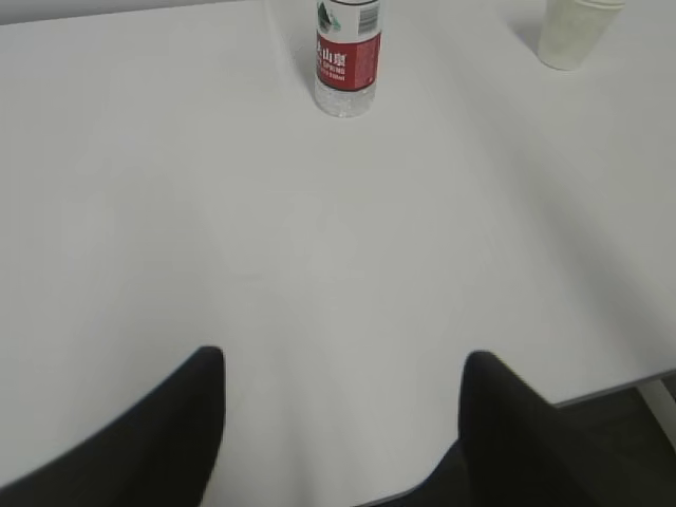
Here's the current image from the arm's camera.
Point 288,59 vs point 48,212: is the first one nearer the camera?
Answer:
no
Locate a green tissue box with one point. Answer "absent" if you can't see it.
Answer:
absent
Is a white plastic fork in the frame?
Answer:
no
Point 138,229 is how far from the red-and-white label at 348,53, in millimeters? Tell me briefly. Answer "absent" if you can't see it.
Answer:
roughly 201 mm
